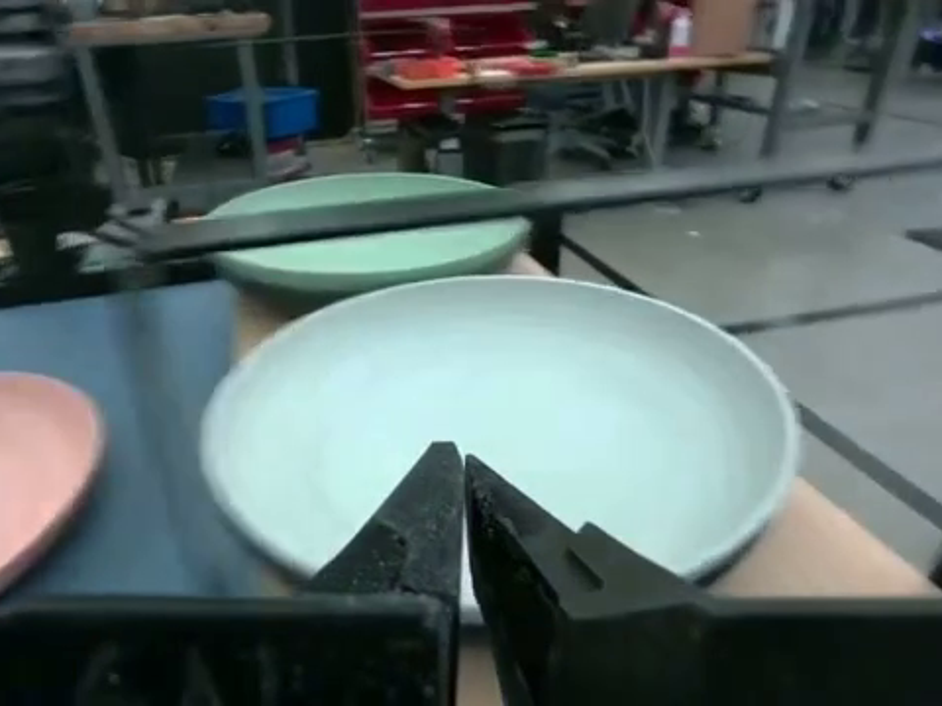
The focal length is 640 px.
[request] Say whether the plate located at 585,385 is less than 400 millimeters from the pincer tips. Return JSON.
[reply] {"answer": true}
